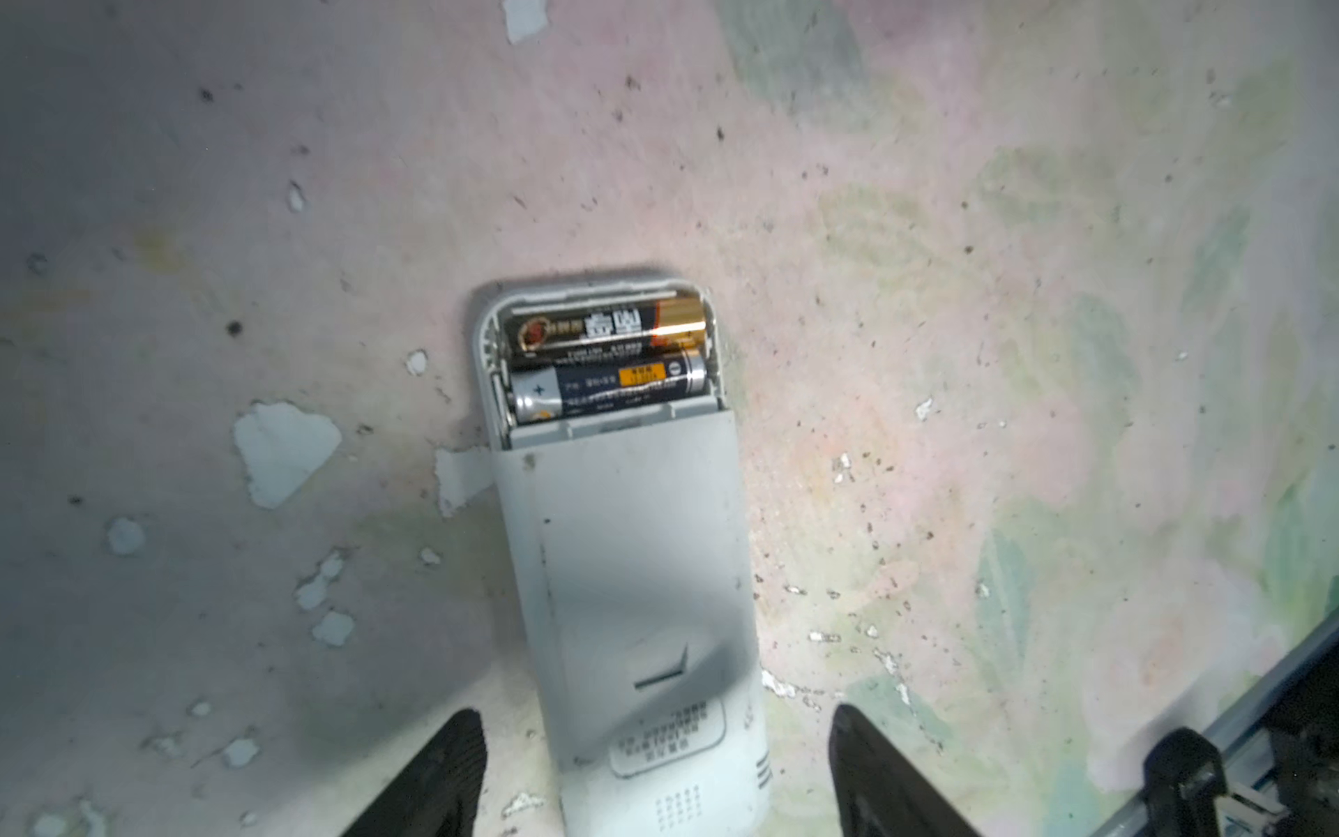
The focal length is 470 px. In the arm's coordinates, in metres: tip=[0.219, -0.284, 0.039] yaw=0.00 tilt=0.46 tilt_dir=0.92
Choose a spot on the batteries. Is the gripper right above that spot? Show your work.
Batteries: pixel (609, 384)
Going straight down, the gripper lands at: (631, 692)
Offset right in the picture ≈ -0.004 m
Offset up in the picture ≈ 0.064 m
Picture right, in the arm's axes = (cos(yaw), sin(yaw)) = (cos(0.00), sin(0.00)) = (1.000, 0.000)
Picture up, in the arm's axes = (-sin(yaw), cos(yaw)) = (0.000, 1.000)
Move = offset right × picture right + offset up × picture up = -0.004 × (1.000, 0.000) + 0.064 × (0.000, 1.000) = (-0.004, 0.064) m
Target = tip + move = (0.219, -0.284) + (-0.004, 0.064) = (0.215, -0.220) m
Distance to move = √((-0.004)² + 0.064²) = 0.064 m
Lined up (within 0.02 m)? 0.064 ≥ 0.02, so no
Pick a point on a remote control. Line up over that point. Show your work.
Remote control: pixel (630, 572)
Going straight down, the gripper lands at: (631, 692)
Offset right in the picture ≈ 0.000 m
Offset up in the picture ≈ 0.025 m
Picture right, in the arm's axes = (cos(yaw), sin(yaw)) = (cos(0.00), sin(0.00)) = (1.000, 0.000)
Picture up, in the arm's axes = (-sin(yaw), cos(yaw)) = (0.000, 1.000)
Move = offset right × picture right + offset up × picture up = 0.000 × (1.000, 0.000) + 0.025 × (0.000, 1.000) = (0.000, 0.025) m
Target = tip + move = (0.219, -0.284) + (0.000, 0.025) = (0.219, -0.259) m
Distance to move = √(0.000² + 0.025²) = 0.025 m
Lined up before the move (within 0.02 m)? 0.025 ≥ 0.02, so no
